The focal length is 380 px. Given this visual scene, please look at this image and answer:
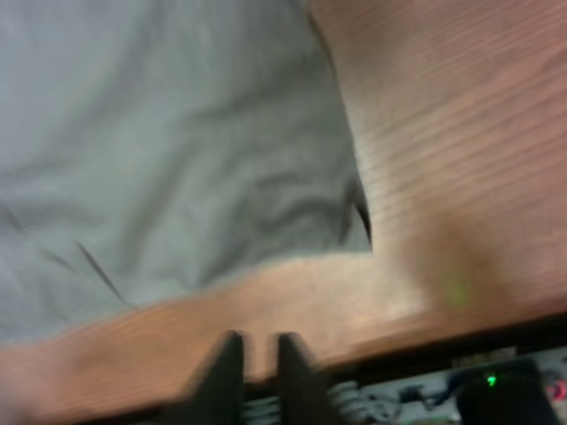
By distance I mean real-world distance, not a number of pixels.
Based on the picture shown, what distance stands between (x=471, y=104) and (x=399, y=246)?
98 millimetres

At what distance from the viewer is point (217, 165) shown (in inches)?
8.62

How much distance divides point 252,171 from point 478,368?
0.215 metres

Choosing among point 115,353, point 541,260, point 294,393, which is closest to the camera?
point 294,393

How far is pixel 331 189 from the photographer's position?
0.749 ft

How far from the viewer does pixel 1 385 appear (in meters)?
0.390

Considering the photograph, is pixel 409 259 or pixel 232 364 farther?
pixel 409 259

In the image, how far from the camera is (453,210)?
0.778ft

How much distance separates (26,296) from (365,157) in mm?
282

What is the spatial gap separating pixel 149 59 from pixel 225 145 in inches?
2.27

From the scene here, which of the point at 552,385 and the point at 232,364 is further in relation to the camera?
the point at 552,385

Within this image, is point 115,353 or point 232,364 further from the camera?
point 115,353

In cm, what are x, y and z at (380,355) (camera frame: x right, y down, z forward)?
(7.8, 11.6, 31.4)

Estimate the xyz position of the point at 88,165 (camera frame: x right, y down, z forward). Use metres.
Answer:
(-0.116, -0.028, 0.219)

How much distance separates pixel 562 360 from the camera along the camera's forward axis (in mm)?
283

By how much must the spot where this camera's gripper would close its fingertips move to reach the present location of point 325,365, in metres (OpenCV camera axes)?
(0.041, 0.093, 0.226)

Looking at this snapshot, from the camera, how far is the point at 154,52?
0.589 feet

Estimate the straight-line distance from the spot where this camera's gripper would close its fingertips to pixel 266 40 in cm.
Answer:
14.1

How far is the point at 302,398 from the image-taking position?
0.061 metres

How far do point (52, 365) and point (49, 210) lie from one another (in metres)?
0.209

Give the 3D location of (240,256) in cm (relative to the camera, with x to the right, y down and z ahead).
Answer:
(-3.0, 3.0, 26.2)

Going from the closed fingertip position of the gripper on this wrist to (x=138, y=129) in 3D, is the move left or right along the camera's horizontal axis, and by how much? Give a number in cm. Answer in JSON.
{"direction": "left", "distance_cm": 7.3}

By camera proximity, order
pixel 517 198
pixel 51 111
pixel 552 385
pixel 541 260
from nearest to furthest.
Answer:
pixel 51 111 < pixel 517 198 < pixel 541 260 < pixel 552 385

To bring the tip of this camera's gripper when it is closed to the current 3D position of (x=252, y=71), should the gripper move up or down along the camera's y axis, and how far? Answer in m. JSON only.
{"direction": "up", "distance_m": 0.103}

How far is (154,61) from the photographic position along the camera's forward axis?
18.2cm

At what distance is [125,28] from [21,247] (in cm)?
18.0

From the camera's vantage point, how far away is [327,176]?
0.223 meters
